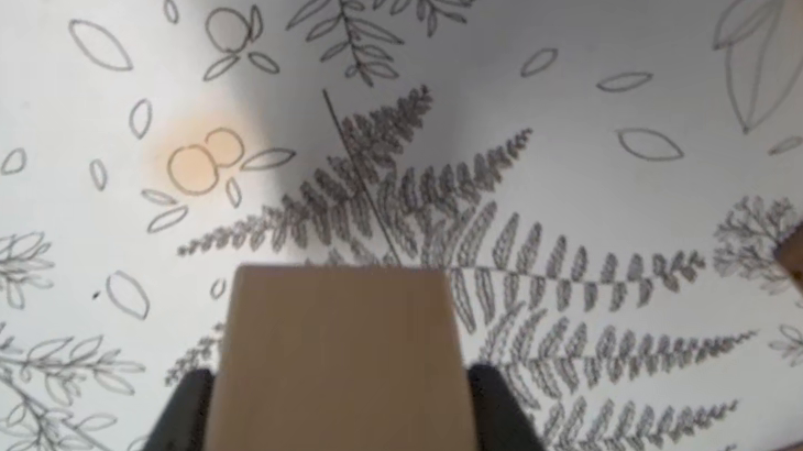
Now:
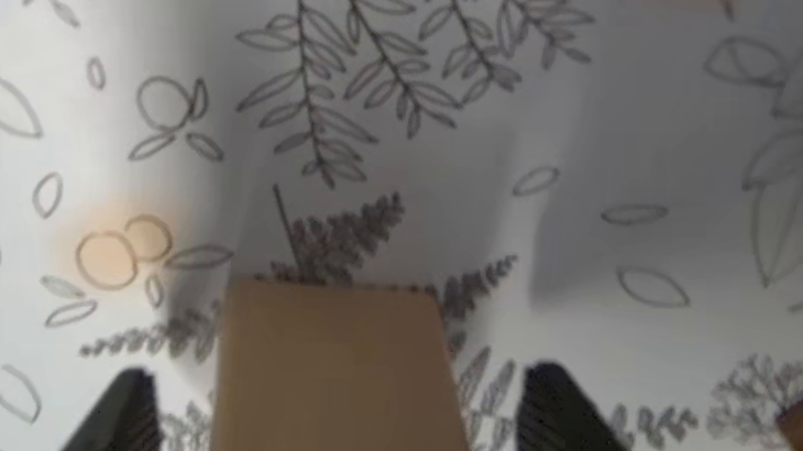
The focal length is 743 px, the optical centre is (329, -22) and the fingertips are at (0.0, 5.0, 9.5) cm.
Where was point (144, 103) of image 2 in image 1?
[212, 31]
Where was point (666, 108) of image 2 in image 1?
out of view
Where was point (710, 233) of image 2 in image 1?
[692, 91]
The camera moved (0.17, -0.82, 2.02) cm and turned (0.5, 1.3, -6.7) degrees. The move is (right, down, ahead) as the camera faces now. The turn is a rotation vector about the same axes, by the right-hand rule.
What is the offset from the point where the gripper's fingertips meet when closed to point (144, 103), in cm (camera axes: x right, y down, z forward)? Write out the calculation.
In image 1: (212, 31)
Lens distortion: small
Corrected for the turn = (212, 31) rotated by (-0.5, -1.3, 6.7) degrees = (189, 23)
Shift in y = 23 - 103 = -80 px
Pixels from centre = 23 - (-22) = 45 px
Depth = (focal length · move down - pixels from centre · move ahead) / shift = (743 · (-0.82) - 45 · 2.02) / (-80) = (-609.26 - 90.9) / (-80) = -700.16 / (-80) = 8.8 cm
Right of the camera = (x - centre x) · depth / focal length = (144 - 329) · 8.8 / 743 = -2.2 cm
Down from the camera = (y - centre y) · depth / focal length = (103 - (-22)) · 8.8 / 743 = 1.5 cm
From the fingertips = (right, down, depth) - fingertips = (-2.2, 1.5, 8.8) - (0.0, 5.0, 9.5) = (-2.2, -3.5, -0.7) cm
Between the fingers? no
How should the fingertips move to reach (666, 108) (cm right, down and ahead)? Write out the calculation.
In image 1: out of view, so can't triangulate
Estimated depth ≈ 9.6 cm
Right of the camera = (x - centre x) · depth / focal length = (666 - 329) · 9.6 / 743 = 4.4 cm
Down from the camera = (y - centre y) · depth / focal length = (108 - (-22)) · 9.6 / 743 = 1.7 cm
From the fingertips = (right, down, depth) - fingertips = (4.4, 1.7, 9.6) - (0.0, 5.0, 9.5) = (4.4, -3.3, 0.1) cm
Between the fingers? no
